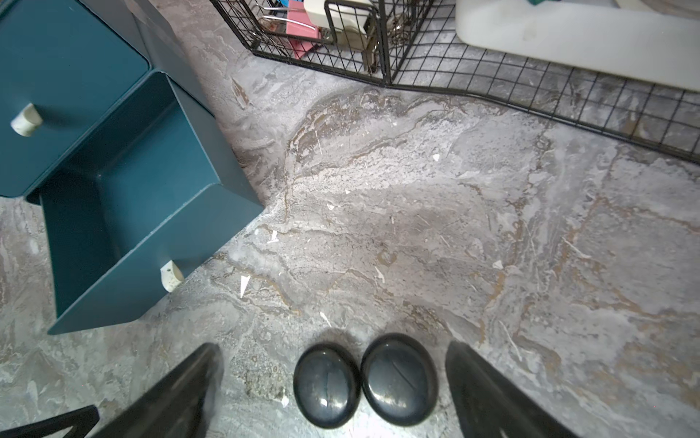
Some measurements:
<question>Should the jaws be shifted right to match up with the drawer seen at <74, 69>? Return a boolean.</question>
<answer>false</answer>
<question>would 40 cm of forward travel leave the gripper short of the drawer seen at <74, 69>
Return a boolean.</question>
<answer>false</answer>
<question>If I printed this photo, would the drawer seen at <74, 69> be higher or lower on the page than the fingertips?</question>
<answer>higher</answer>
